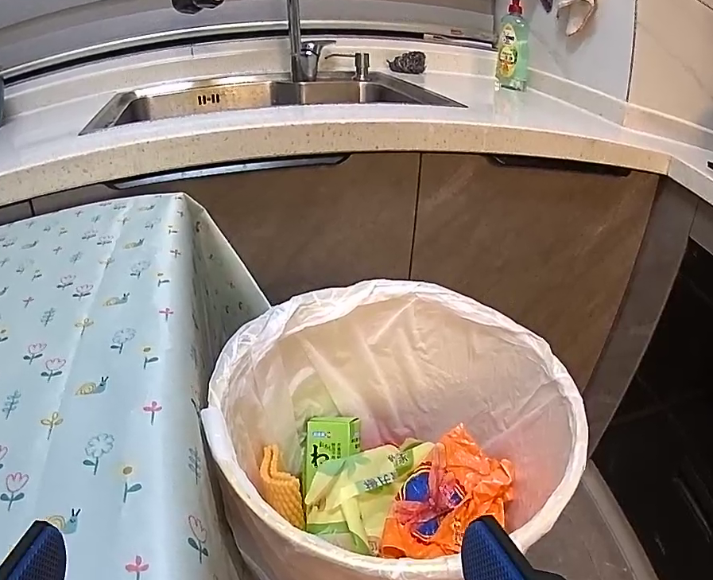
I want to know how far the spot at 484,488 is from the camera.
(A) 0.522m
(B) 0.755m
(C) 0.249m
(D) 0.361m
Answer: D
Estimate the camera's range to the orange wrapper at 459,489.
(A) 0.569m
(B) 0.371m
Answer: B
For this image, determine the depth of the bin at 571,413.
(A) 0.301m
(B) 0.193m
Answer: A
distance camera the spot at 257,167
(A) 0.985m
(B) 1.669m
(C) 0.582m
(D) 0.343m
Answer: C
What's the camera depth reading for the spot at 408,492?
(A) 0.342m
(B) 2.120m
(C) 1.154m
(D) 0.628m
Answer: A
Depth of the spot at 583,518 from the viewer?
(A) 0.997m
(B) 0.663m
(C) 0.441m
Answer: A
